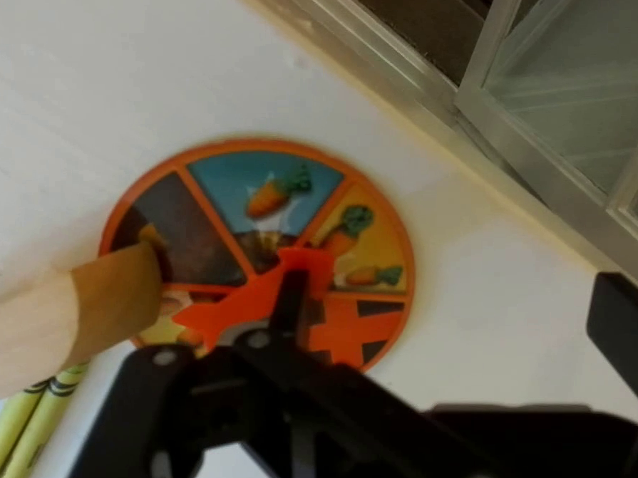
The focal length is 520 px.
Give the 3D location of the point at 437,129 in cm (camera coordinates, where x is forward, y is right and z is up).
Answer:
(16.0, 3.7, 3.4)

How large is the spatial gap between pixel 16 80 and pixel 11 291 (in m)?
0.07

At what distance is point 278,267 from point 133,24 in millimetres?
77

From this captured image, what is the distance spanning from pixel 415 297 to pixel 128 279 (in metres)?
0.09

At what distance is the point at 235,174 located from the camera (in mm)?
149

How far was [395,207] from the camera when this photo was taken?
0.16m

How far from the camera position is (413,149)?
0.482ft

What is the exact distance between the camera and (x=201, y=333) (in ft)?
0.58

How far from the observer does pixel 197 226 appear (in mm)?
157

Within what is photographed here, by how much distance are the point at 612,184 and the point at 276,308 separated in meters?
0.57

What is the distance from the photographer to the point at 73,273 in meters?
0.14

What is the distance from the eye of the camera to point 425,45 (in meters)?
1.08

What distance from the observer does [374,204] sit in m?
0.15

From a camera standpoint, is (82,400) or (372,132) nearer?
(372,132)

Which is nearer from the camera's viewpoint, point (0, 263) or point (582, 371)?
point (0, 263)

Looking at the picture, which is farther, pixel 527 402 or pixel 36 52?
pixel 527 402

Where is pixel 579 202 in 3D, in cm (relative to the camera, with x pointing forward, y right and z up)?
(61.4, 31.4, 4.4)

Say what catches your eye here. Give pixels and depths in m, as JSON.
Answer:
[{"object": "wooden block", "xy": [36, 325], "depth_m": 0.144}, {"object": "round dial", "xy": [259, 239], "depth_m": 0.159}, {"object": "white counter", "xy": [495, 282], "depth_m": 0.171}]
